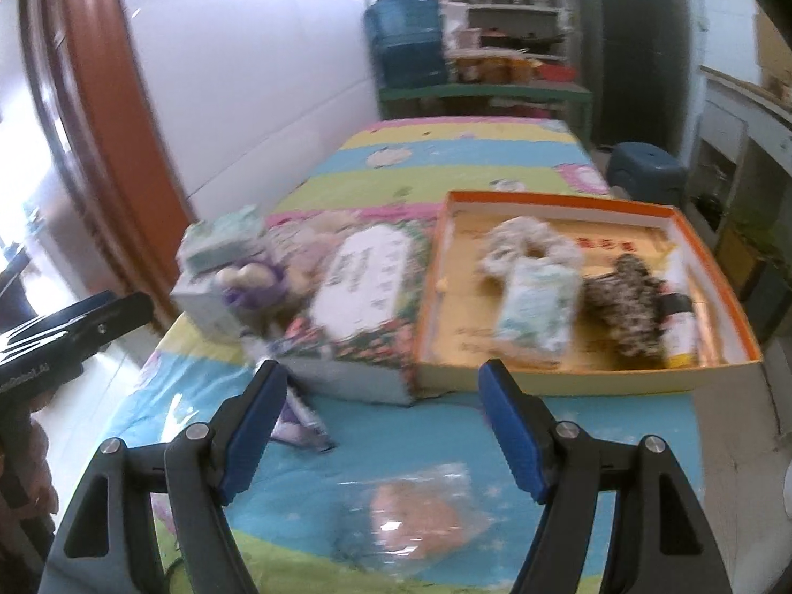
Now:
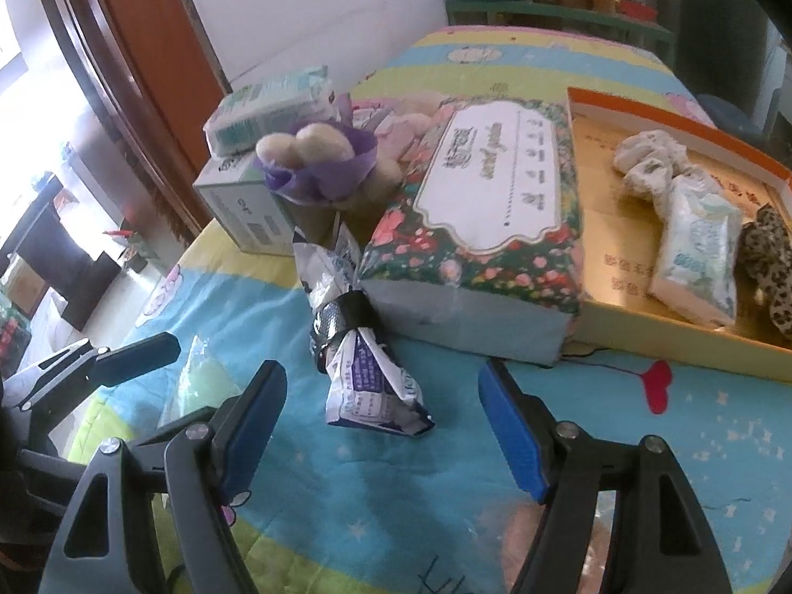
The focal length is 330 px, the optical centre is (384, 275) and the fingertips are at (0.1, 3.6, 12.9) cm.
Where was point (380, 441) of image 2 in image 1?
[302, 457]
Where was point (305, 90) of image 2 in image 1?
[244, 231]
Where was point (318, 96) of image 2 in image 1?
[252, 235]
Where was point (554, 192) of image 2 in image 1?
[394, 296]
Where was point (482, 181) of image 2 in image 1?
[349, 294]
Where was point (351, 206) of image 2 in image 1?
[277, 310]
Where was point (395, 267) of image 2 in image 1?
[297, 350]
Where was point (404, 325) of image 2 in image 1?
[311, 384]
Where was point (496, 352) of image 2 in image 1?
[370, 399]
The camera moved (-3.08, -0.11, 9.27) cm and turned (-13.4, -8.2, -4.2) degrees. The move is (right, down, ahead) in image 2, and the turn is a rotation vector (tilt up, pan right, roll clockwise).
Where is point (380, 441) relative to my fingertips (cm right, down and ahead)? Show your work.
In image 1: (302, 457)
Lens distortion: too large to triangulate
Estimated depth: about 13.1 cm
Right of the camera: about -0.2 cm
Down from the camera: about 7.2 cm
From the fingertips = (right, down, depth) - fingertips = (-0.2, 7.2, 13.1) - (0.1, 3.6, 12.9) = (-0.3, 3.6, 0.2) cm
Between the fingers? no
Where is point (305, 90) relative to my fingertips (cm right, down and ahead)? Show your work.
In image 1: (244, 231)
Lens distortion: too large to triangulate
Estimated depth: about 15.7 cm
Right of the camera: about -4.3 cm
Down from the camera: about -10.2 cm
From the fingertips = (right, down, depth) - fingertips = (-4.3, -10.2, 15.7) - (0.1, 3.6, 12.9) = (-4.4, -13.8, 2.8) cm
Between the fingers? no
